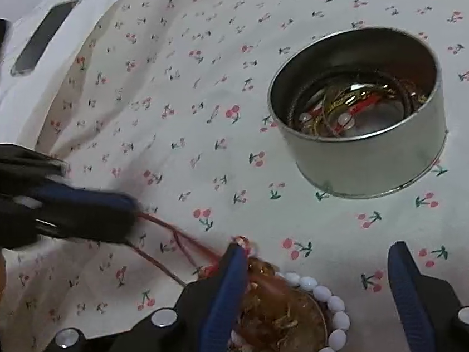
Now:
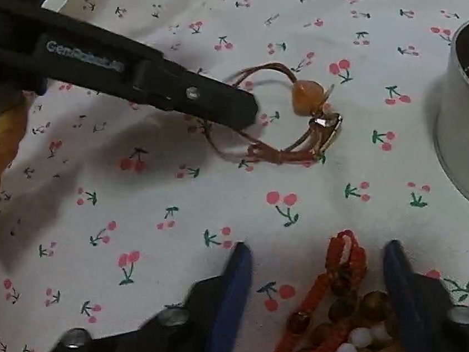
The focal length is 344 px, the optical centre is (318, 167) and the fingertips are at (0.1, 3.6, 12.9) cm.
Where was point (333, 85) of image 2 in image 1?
[228, 126]
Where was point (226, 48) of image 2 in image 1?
[170, 114]
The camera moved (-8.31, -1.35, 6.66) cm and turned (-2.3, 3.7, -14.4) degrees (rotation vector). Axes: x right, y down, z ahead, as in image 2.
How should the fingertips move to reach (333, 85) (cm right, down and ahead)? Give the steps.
In image 1: (228, 126)
Lens distortion: small
With the camera's turn undone = (228, 126) rotated by (2.3, -3.7, 14.4) degrees = (219, 87)
Shift in x = 219 - 333 = -114 px
Pixels from centre = 219 - 318 = -99 px
Depth = (focal length · move right - pixels from centre · move ahead) / shift = (344 · (-8.31) - (-99) · 6.66) / (-114) = (-2858.64 - (-659.34)) / (-114) = -2199.3 / (-114) = 19.3 cm
Right of the camera = (x - centre x) · depth / focal length = (333 - 318) · 19.3 / 344 = 0.8 cm
Down from the camera = (y - centre y) · depth / focal length = (85 - 167) · 19.3 / 344 = -4.6 cm
From the fingertips = (right, down, depth) - fingertips = (0.8, -4.6, 19.3) - (0.1, 3.6, 12.9) = (0.7, -8.2, 6.4) cm
Would the fingertips close on that exact spot? no
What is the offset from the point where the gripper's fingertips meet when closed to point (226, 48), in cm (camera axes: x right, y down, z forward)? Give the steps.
In image 1: (170, 114)
Lens distortion: too large to triangulate
Estimated depth ≈ 23.5 cm
Right of the camera ≈ -6.7 cm
Down from the camera ≈ -8.7 cm
From the fingertips = (right, down, depth) - fingertips = (-6.7, -8.7, 23.5) - (0.1, 3.6, 12.9) = (-6.8, -12.3, 10.6) cm
Would the fingertips close on that exact spot? no
